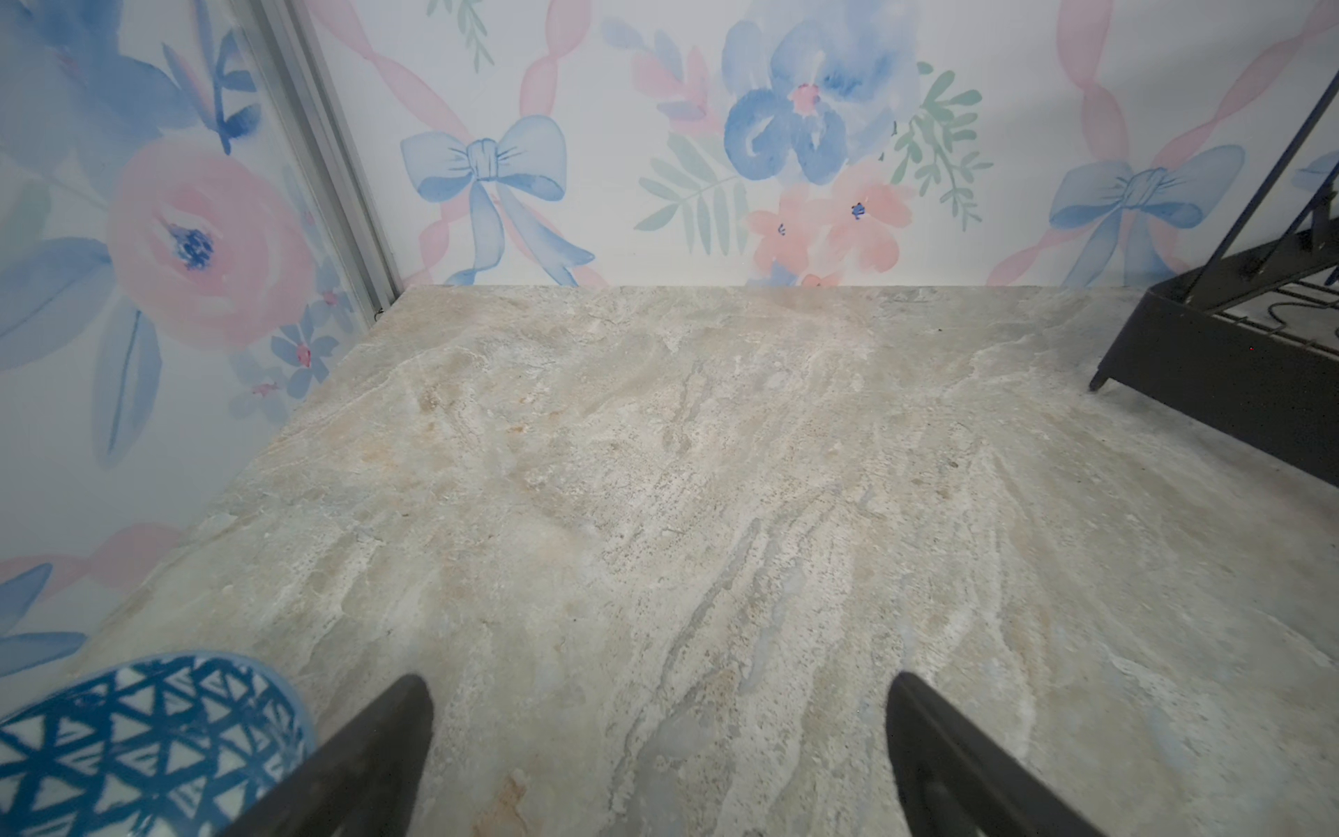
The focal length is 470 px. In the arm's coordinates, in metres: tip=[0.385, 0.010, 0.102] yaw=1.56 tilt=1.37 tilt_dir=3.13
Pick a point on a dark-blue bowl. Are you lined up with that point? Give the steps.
Dark-blue bowl: pixel (138, 731)
Where the gripper would land if it went straight down: below the image
Error right in the image ≈ -0.157 m
Error up in the image ≈ 0.018 m
Image right, in the arm's axes = (cos(yaw), sin(yaw)) = (cos(1.56), sin(1.56)) = (0.011, 1.000)
Image up, in the arm's axes = (-sin(yaw), cos(yaw)) = (-1.000, 0.011)
Move = error right × image right + error up × image up = -0.157 × (0.011, 1.000) + 0.018 × (-1.000, 0.011) = (-0.020, -0.157) m
New position = tip + move = (0.385, 0.010) + (-0.020, -0.157) = (0.365, -0.147) m
Distance to move = √((-0.020)² + (-0.157)²) = 0.158 m
Lined up (within 0.02 m)? 0.158 ≥ 0.02, so no
